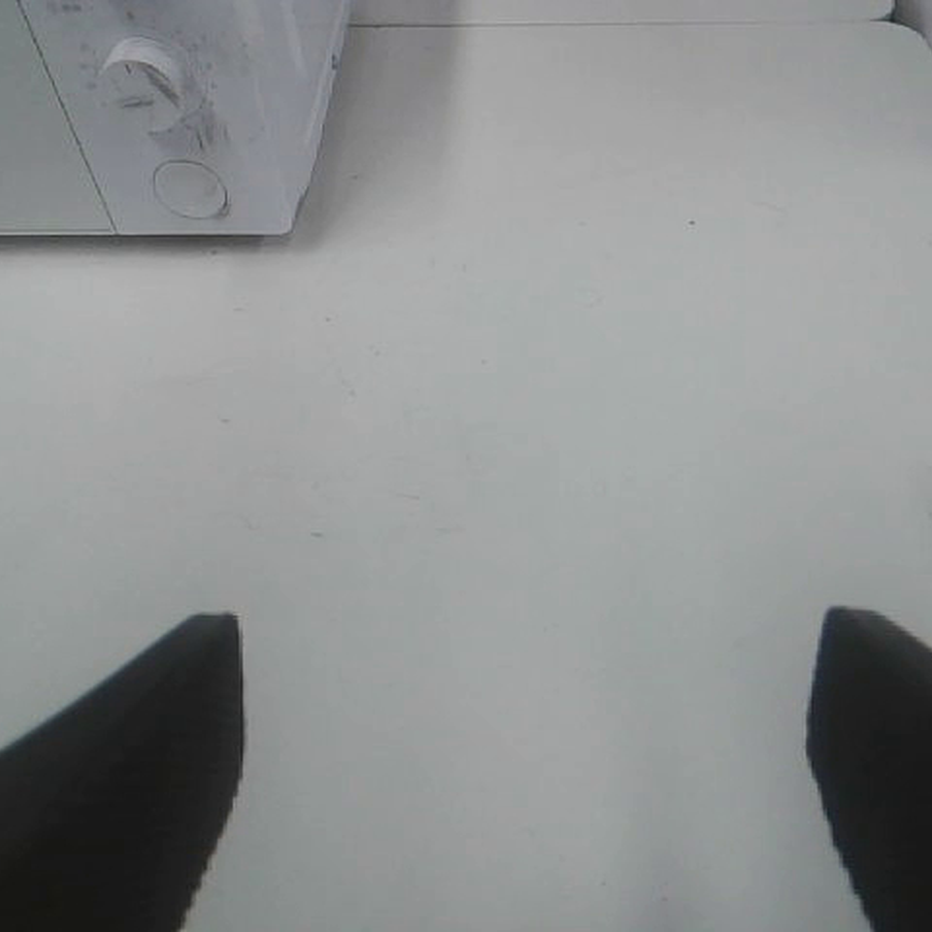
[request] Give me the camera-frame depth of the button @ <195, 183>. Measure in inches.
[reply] About 19.3 inches.
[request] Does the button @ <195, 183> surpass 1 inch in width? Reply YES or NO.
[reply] YES
